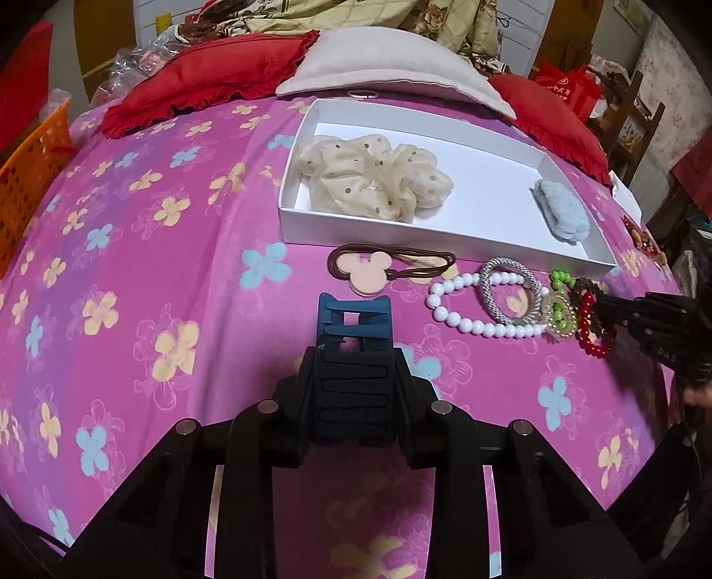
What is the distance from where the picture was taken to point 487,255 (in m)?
0.190

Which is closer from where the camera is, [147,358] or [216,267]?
[147,358]

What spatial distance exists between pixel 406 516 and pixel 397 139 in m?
0.350

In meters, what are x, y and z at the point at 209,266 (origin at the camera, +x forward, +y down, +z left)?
(0.172, -0.018, 0.099)

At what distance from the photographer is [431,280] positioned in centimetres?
18.8

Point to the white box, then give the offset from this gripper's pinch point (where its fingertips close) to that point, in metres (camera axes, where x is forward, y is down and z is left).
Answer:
(378, 236), offset (0.049, -0.071, -0.018)

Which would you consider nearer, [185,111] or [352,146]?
[352,146]

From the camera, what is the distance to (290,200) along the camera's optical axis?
7.68 inches

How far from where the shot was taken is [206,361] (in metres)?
0.138

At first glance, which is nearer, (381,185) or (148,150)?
(381,185)

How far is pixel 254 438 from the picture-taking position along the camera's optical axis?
0.208 ft

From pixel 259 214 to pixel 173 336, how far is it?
0.366 ft

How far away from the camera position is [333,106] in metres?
0.273

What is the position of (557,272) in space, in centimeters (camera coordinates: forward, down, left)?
(20.2, -1.7, -19.0)

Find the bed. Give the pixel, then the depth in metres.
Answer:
[156, 267], 0.168 metres

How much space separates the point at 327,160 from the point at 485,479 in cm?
23.3

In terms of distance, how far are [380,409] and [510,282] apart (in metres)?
0.160

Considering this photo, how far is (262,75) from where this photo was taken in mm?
328

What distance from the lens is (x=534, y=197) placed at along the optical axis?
270 mm
